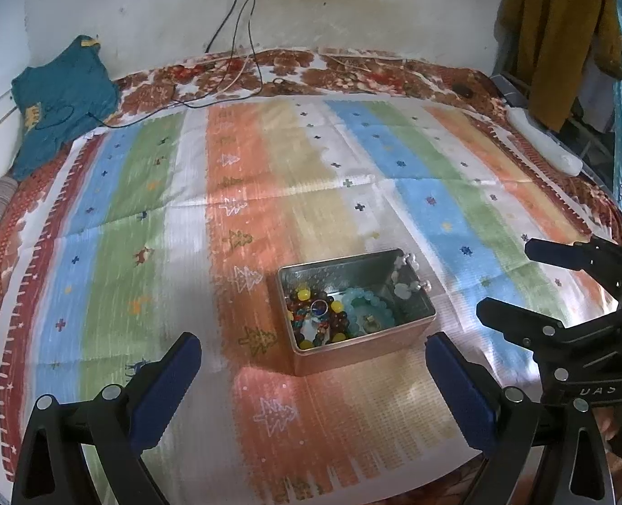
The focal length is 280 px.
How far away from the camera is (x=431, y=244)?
1.284 feet

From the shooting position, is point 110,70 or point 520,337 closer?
point 520,337

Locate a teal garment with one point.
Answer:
(63, 100)

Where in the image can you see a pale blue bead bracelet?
(369, 306)

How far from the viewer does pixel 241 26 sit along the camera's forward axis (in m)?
0.75

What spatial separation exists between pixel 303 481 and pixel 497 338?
0.945 ft

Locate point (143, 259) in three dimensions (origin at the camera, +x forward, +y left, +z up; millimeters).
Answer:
(329, 226, -9)

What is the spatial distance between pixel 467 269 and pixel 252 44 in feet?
3.35

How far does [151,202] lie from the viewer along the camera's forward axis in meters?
0.40

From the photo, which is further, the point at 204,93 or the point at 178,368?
the point at 204,93

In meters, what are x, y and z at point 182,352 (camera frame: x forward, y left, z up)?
(0.095, 0.050, -0.039)

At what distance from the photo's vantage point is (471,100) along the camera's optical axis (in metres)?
0.88

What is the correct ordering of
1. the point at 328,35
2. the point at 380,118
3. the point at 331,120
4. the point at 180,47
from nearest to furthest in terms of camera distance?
the point at 331,120
the point at 380,118
the point at 180,47
the point at 328,35

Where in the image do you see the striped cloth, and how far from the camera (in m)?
[262, 177], 0.458 m

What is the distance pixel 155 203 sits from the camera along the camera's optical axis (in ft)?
1.30

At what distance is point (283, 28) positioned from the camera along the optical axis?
0.79 meters

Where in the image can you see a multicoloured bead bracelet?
(312,317)

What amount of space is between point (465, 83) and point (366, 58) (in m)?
0.44

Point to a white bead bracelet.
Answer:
(403, 277)

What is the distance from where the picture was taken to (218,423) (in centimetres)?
21.3

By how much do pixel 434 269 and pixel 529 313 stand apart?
0.843ft

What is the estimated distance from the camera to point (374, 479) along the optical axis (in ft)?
0.60

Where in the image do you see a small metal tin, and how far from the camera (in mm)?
(417, 328), 246 mm
